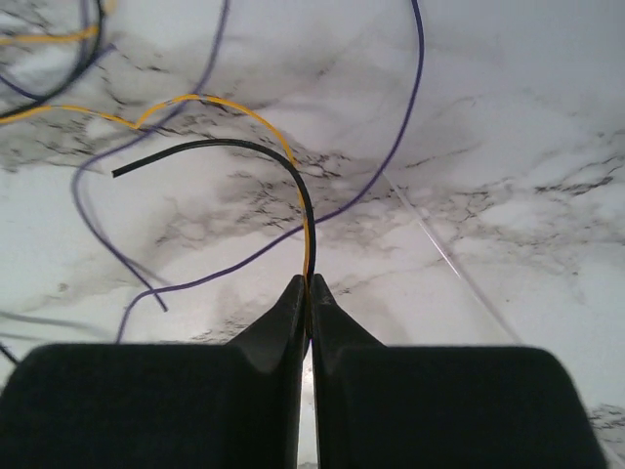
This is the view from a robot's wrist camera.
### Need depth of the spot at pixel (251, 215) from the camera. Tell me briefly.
6.9 in from the camera.

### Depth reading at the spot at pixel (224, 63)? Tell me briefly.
Somewhere near 6.1 in.

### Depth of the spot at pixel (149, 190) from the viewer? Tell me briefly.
Depth: 6.9 in.

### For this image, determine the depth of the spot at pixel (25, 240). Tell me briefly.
About 7.4 in.

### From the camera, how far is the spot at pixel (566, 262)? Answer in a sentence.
It's about 6.7 in away.

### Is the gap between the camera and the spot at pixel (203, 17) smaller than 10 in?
Yes

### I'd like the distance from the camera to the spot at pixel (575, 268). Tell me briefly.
Maybe 6.7 in.

